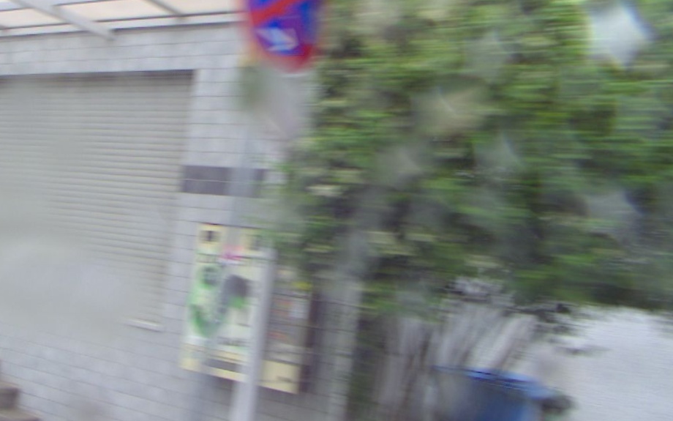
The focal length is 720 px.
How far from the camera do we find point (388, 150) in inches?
119

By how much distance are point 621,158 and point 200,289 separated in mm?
3000

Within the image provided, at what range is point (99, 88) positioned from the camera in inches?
242

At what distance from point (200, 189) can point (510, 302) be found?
112 inches

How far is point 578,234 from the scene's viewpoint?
9.56ft

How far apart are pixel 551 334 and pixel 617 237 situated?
0.87m

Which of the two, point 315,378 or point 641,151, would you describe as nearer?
point 641,151

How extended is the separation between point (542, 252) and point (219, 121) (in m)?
3.20

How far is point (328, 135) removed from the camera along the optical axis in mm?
3332

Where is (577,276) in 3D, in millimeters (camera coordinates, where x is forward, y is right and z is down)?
(2837, 871, 243)

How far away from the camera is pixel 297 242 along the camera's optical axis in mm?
3290

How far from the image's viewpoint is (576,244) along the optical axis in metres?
2.87

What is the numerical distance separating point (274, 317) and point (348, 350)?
826 mm

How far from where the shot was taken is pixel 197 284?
16.6ft

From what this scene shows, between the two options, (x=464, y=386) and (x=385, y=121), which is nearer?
(x=385, y=121)

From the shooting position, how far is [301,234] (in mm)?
3254

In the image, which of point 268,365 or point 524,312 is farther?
point 268,365

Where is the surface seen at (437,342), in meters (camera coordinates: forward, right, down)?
(3.35, 0.45, 0.57)

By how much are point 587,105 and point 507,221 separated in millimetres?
488

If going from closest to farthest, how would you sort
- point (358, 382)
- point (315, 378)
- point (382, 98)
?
point (382, 98) < point (358, 382) < point (315, 378)

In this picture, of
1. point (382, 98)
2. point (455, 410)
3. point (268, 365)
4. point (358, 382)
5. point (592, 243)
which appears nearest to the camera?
point (592, 243)

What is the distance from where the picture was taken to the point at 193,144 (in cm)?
561

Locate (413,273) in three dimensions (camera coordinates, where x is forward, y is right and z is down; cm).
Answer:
(311, 31, 26)
